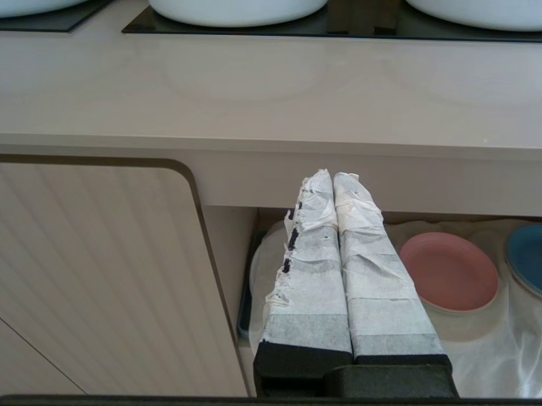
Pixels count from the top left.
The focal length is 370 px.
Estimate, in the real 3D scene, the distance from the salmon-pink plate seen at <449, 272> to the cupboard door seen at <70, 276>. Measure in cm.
Straight line: 67.3 centimeters.
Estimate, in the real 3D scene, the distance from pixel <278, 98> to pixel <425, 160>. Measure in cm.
Straight line: 17.6 centimeters.
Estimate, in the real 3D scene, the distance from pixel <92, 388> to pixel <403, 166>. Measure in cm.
Straight line: 88.6 centimeters.
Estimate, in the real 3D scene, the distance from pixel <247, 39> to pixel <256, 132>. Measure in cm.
Straight line: 24.8 centimeters.
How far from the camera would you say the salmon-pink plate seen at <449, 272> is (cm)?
Maybe 71.5 centimeters.
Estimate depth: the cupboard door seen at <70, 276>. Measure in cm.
Depth: 55.9 centimeters.
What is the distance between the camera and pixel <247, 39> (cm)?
I'd say 54.9 centimeters.
